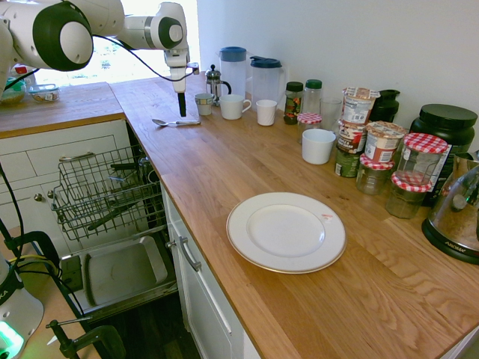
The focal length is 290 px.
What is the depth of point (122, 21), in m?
0.65
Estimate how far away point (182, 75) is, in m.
0.92
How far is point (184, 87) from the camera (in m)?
0.93
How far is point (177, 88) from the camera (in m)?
0.93
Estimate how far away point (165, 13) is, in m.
0.84
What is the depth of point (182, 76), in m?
0.92
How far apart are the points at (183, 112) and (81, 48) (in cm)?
52.5
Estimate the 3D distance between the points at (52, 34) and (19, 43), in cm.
6.9
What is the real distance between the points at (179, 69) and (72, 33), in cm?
44.7
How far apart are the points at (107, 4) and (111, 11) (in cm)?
1.6
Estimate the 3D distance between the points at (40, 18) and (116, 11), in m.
0.20
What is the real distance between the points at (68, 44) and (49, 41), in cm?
2.7
